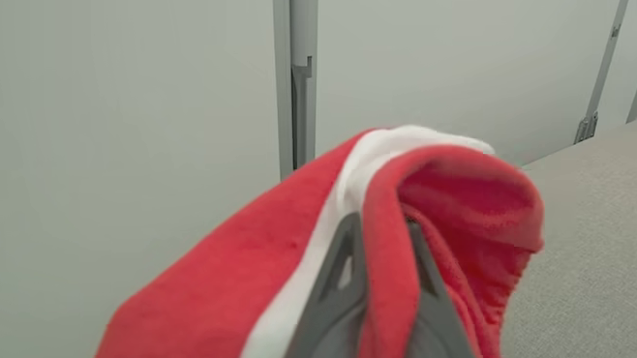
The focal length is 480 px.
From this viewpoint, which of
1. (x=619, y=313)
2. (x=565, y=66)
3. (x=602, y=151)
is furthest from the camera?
(x=565, y=66)

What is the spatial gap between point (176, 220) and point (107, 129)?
17.3cm

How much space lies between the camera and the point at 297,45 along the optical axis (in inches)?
29.58

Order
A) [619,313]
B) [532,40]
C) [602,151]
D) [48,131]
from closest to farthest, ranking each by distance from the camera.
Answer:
[619,313]
[48,131]
[602,151]
[532,40]

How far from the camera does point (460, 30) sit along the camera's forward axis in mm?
944

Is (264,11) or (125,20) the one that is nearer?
(125,20)

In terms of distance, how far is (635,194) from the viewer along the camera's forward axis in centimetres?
62.9

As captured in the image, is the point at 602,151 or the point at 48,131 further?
the point at 602,151

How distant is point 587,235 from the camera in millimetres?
545

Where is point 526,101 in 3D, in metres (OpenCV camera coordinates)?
(0.551, -0.209, 1.204)

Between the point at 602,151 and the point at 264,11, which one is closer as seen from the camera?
the point at 264,11

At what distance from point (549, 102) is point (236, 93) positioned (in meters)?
0.951

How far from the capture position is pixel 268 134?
0.784 m

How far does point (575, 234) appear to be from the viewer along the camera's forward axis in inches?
21.66

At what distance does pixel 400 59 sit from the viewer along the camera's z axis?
0.879m

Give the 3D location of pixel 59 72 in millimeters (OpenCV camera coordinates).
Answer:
(-290, -121, 581)

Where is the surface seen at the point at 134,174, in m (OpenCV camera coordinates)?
(-0.245, -0.005, 0.679)

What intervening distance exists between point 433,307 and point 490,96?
1.120m

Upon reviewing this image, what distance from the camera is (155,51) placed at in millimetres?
635

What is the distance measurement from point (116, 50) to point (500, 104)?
0.873m

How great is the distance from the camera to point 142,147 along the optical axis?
2.210ft

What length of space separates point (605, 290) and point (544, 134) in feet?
3.230

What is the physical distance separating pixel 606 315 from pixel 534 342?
0.270ft
